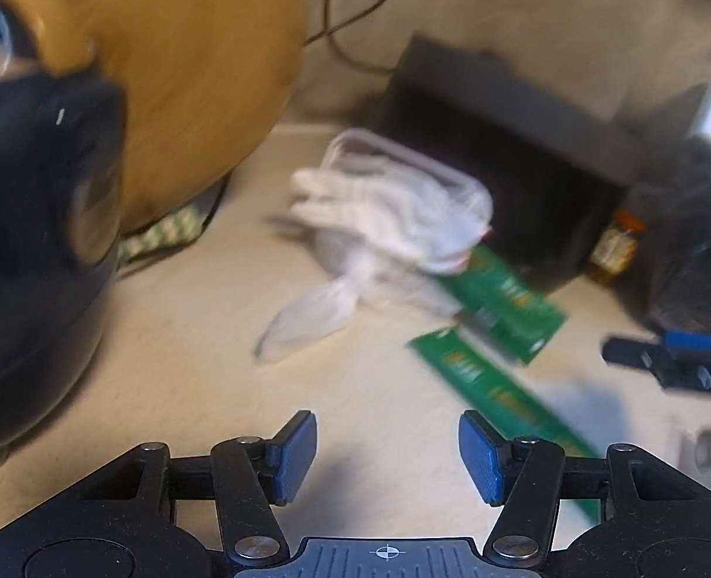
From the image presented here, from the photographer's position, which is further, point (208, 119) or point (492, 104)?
point (492, 104)

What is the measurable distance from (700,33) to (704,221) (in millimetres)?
523

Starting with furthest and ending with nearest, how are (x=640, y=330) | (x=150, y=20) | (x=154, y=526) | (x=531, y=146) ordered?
(x=640, y=330) → (x=531, y=146) → (x=150, y=20) → (x=154, y=526)

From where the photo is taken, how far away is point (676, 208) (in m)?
0.483

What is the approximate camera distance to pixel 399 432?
0.268m

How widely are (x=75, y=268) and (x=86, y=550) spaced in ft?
0.420

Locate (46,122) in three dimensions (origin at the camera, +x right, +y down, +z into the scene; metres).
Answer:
(-0.103, -0.056, 0.111)

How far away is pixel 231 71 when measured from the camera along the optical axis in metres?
0.329

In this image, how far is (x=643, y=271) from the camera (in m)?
0.541

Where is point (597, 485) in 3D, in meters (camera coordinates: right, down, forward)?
(0.052, 0.042, 0.078)

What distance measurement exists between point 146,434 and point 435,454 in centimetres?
17.4

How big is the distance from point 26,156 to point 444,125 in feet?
1.348

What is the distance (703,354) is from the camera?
0.167 meters

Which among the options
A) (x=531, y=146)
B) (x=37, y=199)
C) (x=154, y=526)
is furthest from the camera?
(x=531, y=146)

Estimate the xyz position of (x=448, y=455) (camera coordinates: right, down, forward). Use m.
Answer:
(0.058, 0.106, 0.262)

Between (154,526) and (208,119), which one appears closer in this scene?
(154,526)

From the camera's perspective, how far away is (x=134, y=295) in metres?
0.300

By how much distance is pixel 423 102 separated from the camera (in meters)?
0.453

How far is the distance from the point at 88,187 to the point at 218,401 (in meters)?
0.152

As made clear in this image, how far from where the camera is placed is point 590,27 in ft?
1.782

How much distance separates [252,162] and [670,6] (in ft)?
2.432

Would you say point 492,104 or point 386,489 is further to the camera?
point 492,104

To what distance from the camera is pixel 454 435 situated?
0.908 ft
